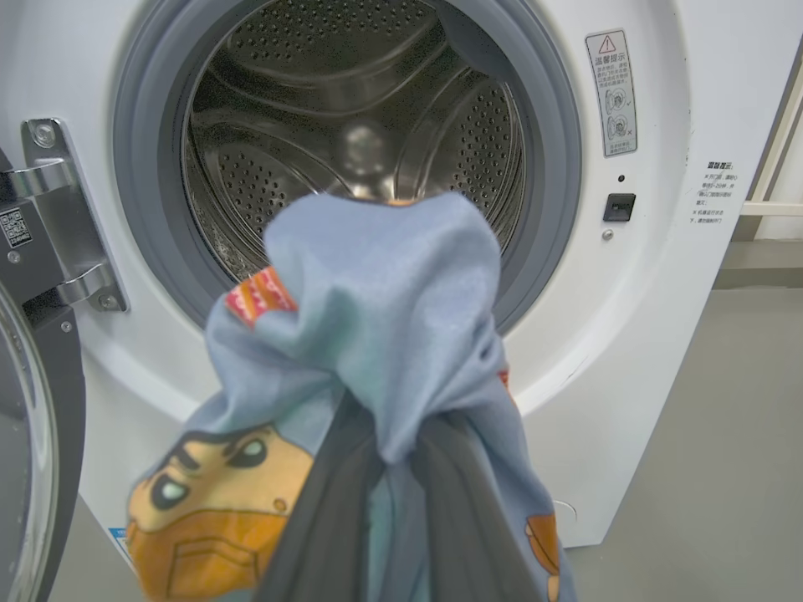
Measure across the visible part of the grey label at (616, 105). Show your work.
Actual span ≈ 8.1 cm
Opposite edges: (604, 31), (624, 154)
Span in pixels = √((624 − 604)² + (154 − 31)²) = 125 px
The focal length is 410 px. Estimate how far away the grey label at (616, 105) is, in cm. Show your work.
Distance = focal length × actual span / span in pixels = 410 × 8.1 / 125 = 26.6 cm
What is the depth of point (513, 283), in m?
0.33
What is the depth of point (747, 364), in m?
0.87
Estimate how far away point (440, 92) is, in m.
0.52
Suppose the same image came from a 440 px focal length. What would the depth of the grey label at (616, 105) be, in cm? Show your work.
Distance = focal length × actual span / span in pixels = 440 × 8.1 / 125 = 28.5 cm
